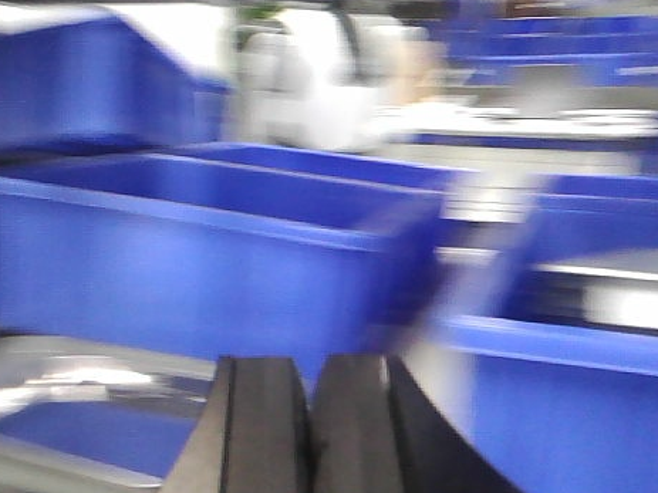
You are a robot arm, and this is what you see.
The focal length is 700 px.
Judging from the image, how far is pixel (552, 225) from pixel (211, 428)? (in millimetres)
758
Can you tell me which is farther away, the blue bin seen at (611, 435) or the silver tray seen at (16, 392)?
silver tray
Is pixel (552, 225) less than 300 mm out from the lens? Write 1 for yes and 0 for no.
0
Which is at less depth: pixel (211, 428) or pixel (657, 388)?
pixel (211, 428)
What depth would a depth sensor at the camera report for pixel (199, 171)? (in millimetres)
1022
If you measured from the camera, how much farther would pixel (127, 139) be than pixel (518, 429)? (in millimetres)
697
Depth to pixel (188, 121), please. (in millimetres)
1241
